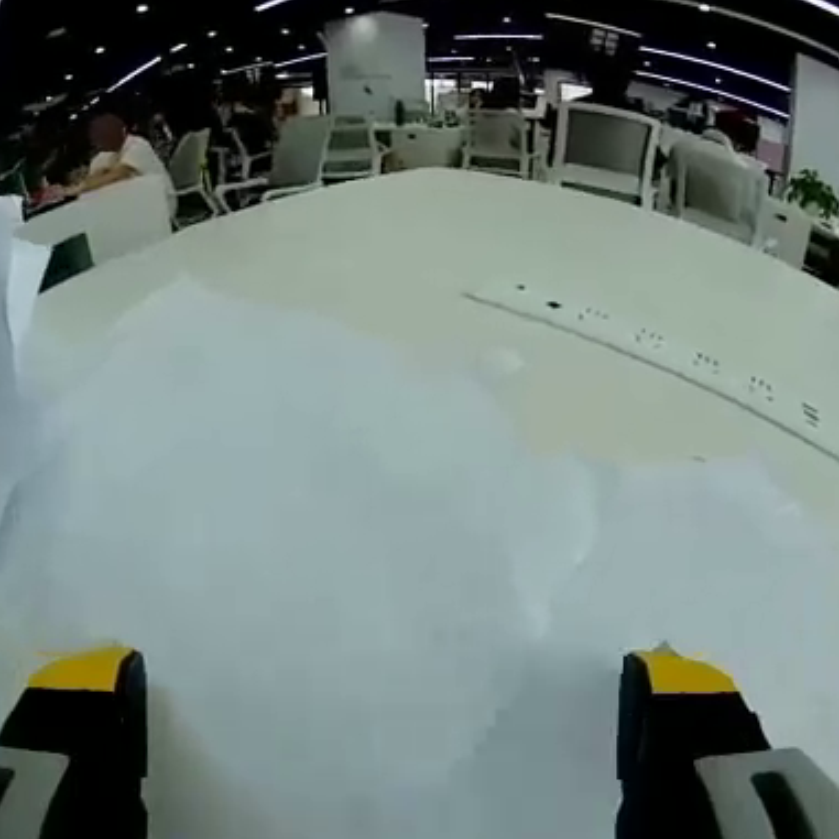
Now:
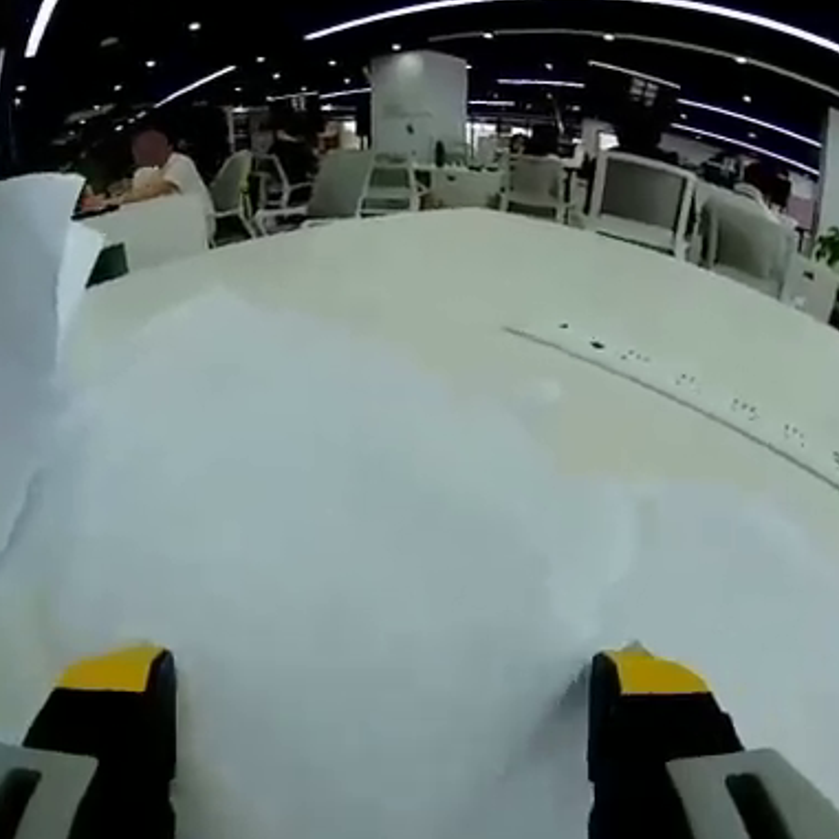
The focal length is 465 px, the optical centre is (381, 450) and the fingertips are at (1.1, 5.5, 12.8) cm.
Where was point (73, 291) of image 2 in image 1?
[24, 308]
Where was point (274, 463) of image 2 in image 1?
[239, 457]
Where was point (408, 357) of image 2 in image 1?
[367, 336]
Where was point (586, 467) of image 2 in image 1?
[546, 438]
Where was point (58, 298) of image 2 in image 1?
[9, 318]
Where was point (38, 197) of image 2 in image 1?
out of view
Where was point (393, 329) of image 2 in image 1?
[351, 306]
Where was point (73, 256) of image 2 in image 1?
[20, 274]
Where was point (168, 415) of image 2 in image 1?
[135, 416]
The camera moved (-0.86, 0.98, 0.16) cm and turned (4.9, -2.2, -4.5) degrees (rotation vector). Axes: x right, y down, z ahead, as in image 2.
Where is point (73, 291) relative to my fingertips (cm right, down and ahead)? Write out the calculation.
In image 1: (24, 308)
Lens distortion: too large to triangulate
Depth: about 17.4 cm
Right of the camera: about -14.5 cm
Down from the camera: about -7.5 cm
Offset = (right, down, depth) - fingertips = (-14.5, -7.5, 17.4) - (1.1, 5.5, 12.8) = (-15.6, -13.0, 4.6) cm
If I closed now, would that point be between the fingertips? no
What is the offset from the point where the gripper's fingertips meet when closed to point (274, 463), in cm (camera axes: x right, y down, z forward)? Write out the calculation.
In image 1: (239, 457)
Lens distortion: small
With the camera's turn undone = (239, 457) rotated by (-4.9, 2.2, 4.5) degrees = (256, 486)
Disparity in y = 486 - 463 = 23 px
Pixels from centre = 486 - 450 = 36 px
Depth = (focal length * move down - pixels from centre * move ahead) / disparity = (465 * 0.98 - 36 * 0.16) / 23 = (455.7 - 5.76) / 23 = 449.94 / 23 = 19.6 cm
Right of the camera = (x - centre x) * depth / focal length = (274 - 381) * 19.6 / 465 = -4.5 cm
Down from the camera = (y - centre y) * depth / focal length = (463 - 450) * 19.6 / 465 = 0.5 cm
Offset = (right, down, depth) - fingertips = (-4.5, 0.5, 19.6) - (1.1, 5.5, 12.8) = (-5.6, -5.0, 6.8) cm
If I closed now, would that point be between the fingertips? no
